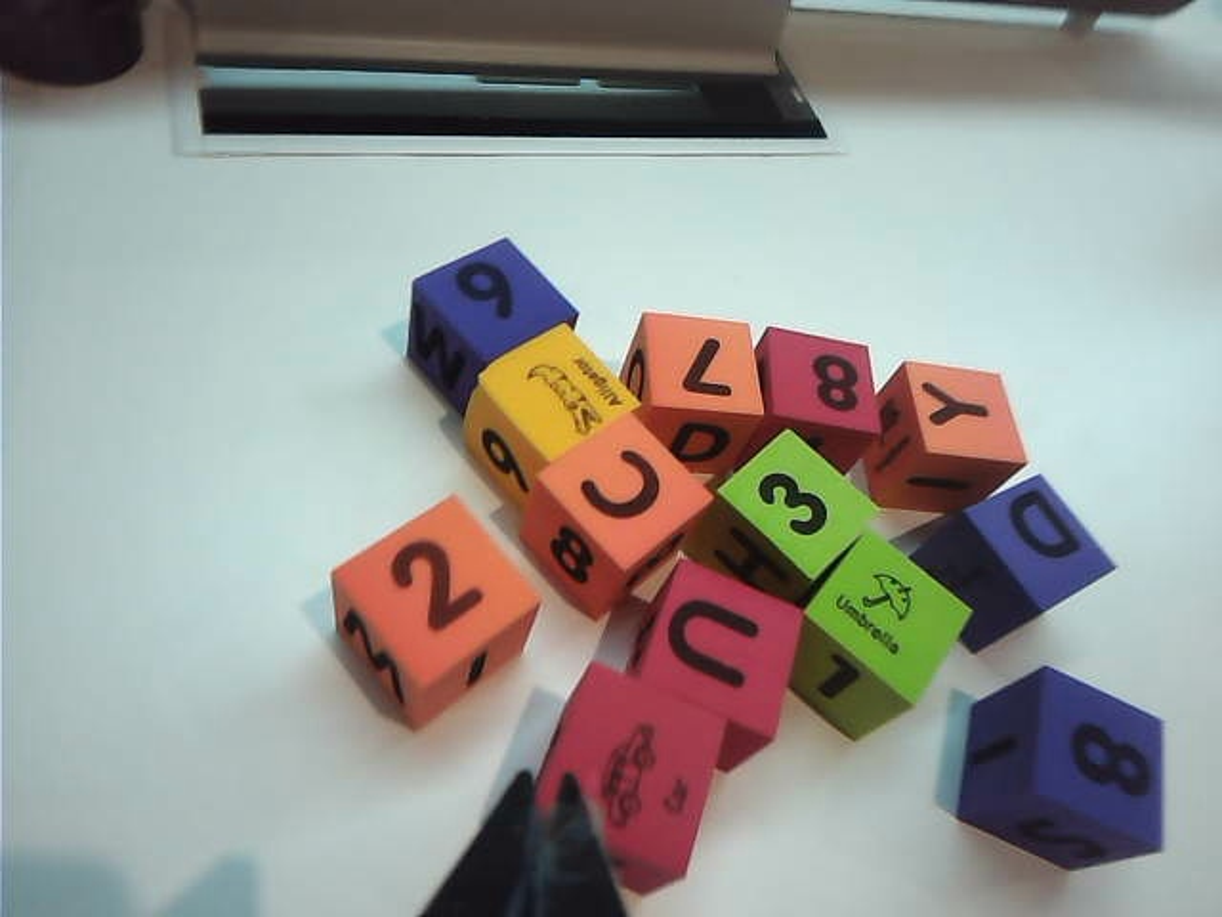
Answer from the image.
Which would survive longer if the image were gradually cropped from the right: the orange foam cube at (690, 367) or the lime-green foam cube at (881, 625)?
Answer: the orange foam cube
Suppose a straight sweep across the picture passes the purple block at (478, 306) and then the lime-green foam cube at (881, 625). Does it end on the right or left side?
Answer: right
Which direction, right or left, must x grow across the image so that the purple block at (478, 306) gets a larger x than the orange foam cube at (690, 367)?
Answer: left
